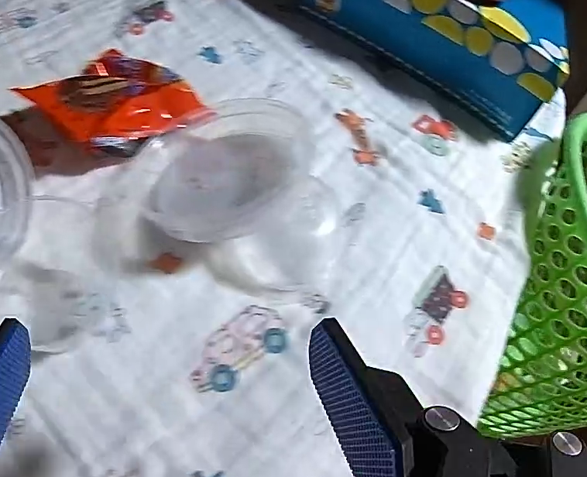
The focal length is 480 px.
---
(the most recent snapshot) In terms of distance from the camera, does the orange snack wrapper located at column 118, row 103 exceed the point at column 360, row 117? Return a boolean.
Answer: false
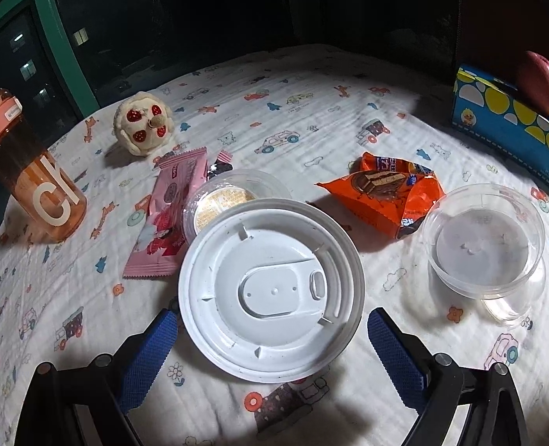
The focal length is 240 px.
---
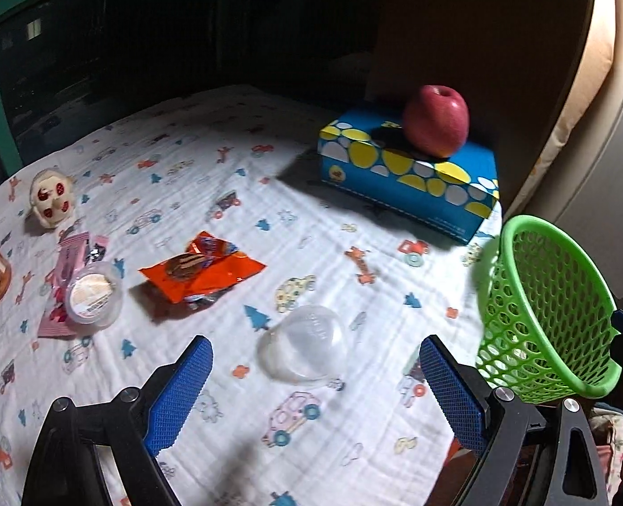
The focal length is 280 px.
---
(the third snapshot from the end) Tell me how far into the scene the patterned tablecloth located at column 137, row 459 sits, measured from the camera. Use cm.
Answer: Along the camera's viewing axis, the patterned tablecloth located at column 137, row 459 is 18.0 centimetres out.
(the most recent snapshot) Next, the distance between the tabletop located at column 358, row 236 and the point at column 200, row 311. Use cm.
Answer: The Euclidean distance from the tabletop located at column 358, row 236 to the point at column 200, row 311 measures 18.8 centimetres.
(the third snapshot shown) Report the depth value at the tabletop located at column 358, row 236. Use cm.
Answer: The picture puts the tabletop located at column 358, row 236 at a depth of 31.1 centimetres.
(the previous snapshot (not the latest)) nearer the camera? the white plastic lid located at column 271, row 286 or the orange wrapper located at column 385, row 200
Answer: Looking at the white plastic lid located at column 271, row 286 and the orange wrapper located at column 385, row 200, what sits nearer the lens is the white plastic lid.
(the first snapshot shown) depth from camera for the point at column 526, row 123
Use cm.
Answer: From where the picture was taken, the point at column 526, row 123 is about 35.0 centimetres away.
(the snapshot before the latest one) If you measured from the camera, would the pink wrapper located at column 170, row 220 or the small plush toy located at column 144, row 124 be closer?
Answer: Between the pink wrapper located at column 170, row 220 and the small plush toy located at column 144, row 124, the one more in the foreground is the pink wrapper.
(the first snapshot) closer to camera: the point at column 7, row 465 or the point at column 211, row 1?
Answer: Comparing the point at column 7, row 465 with the point at column 211, row 1, the nearer to the camera is the point at column 7, row 465.
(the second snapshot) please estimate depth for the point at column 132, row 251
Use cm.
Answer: The depth of the point at column 132, row 251 is 17.9 centimetres.
